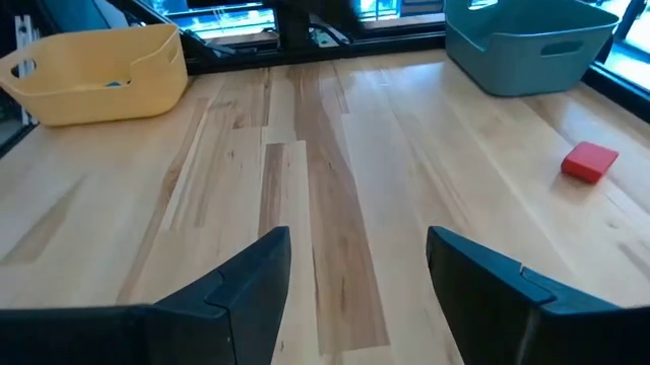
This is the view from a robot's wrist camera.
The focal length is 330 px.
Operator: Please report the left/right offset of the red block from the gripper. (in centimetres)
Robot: 20.8 cm to the right
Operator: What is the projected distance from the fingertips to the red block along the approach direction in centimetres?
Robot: 17.4 cm
